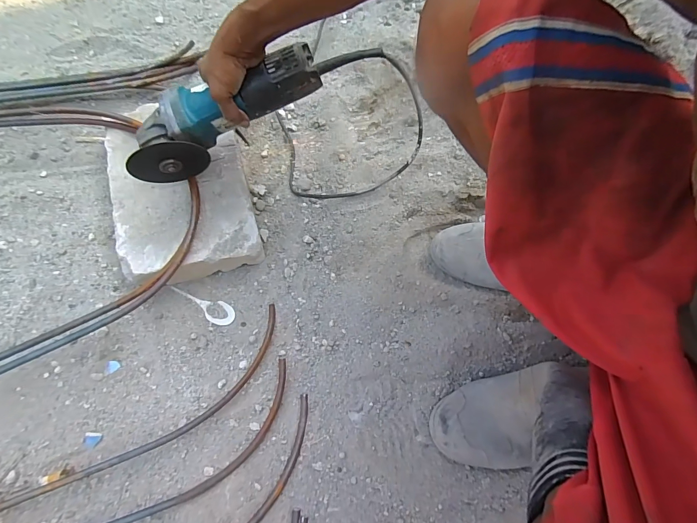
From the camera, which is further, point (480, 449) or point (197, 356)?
point (197, 356)

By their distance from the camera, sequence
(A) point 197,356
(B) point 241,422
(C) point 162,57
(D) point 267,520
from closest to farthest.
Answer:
(D) point 267,520, (B) point 241,422, (A) point 197,356, (C) point 162,57

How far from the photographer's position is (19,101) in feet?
1.865

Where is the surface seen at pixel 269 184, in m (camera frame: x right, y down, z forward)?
(-0.140, -0.137, 0.634)

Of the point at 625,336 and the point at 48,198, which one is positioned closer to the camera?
the point at 625,336

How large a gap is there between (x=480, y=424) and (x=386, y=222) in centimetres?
32.2

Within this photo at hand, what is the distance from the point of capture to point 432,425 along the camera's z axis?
1.530ft

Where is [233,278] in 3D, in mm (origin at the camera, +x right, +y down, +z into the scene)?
(-186, 28, 578)

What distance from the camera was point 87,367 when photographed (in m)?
0.501

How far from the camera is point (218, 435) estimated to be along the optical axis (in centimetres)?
47.9

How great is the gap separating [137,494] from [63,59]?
2.480 ft

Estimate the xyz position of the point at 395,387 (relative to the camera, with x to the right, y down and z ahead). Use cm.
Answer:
(6.6, 17.6, 50.1)

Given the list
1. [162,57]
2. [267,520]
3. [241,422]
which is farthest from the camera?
[162,57]

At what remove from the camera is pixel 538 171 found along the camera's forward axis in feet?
0.887

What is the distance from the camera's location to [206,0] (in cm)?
81.0

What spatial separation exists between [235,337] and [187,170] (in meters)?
0.255

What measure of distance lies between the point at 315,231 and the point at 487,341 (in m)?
0.314

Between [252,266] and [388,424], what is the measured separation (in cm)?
31.7

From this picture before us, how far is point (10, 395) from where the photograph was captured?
47.9 centimetres

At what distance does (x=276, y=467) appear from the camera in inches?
18.07

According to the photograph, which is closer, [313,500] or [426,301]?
[313,500]

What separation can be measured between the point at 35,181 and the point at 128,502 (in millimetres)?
500

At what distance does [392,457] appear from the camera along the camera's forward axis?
468mm
